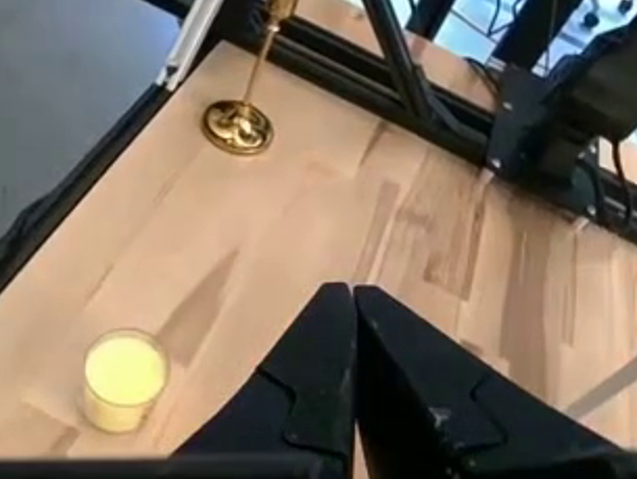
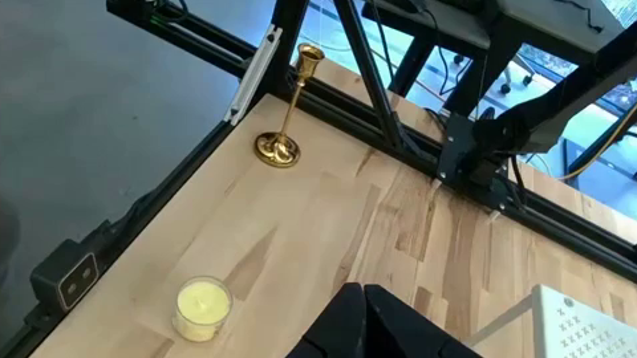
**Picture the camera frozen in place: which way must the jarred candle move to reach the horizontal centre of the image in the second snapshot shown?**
right

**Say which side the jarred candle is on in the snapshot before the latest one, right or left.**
left

